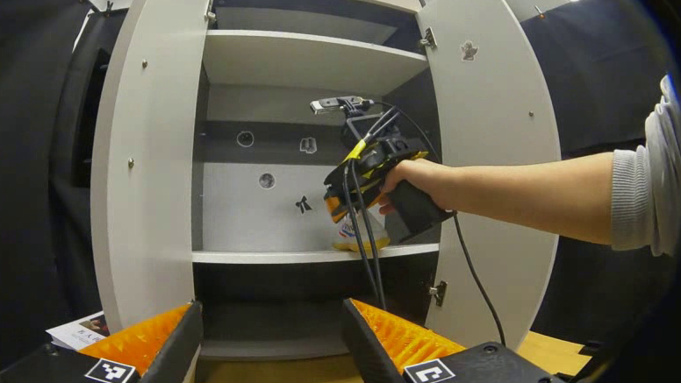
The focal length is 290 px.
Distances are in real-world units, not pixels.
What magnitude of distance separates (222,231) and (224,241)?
2.7 cm

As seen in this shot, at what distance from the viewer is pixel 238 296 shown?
0.60m

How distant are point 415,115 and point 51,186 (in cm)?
105.8

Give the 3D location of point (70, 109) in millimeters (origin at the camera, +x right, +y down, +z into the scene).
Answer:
(-852, -307, 549)

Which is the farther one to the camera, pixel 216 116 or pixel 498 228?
pixel 216 116

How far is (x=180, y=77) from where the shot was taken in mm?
281

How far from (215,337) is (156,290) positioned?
0.27m

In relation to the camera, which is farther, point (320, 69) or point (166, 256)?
point (320, 69)

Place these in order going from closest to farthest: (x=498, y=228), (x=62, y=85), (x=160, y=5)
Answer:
(x=160, y=5) → (x=498, y=228) → (x=62, y=85)

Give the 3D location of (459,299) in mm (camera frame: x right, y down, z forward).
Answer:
(220, 213, 433)

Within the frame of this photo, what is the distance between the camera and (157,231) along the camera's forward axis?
22.9 centimetres

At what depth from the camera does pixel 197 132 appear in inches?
18.87

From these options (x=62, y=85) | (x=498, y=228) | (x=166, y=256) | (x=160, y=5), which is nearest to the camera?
(x=160, y=5)

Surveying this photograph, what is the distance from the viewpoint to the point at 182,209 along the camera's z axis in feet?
1.09

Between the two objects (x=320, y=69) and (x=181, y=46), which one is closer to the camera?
(x=181, y=46)

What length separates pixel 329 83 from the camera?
25.26 inches

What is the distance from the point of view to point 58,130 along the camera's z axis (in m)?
0.52

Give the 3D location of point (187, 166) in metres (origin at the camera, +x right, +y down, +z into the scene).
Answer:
(-0.214, -0.039, 0.352)

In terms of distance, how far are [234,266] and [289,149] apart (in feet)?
1.13

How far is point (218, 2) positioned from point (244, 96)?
0.28 meters

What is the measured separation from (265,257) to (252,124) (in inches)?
14.93

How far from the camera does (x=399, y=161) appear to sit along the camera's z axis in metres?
0.35

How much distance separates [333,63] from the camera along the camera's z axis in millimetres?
535
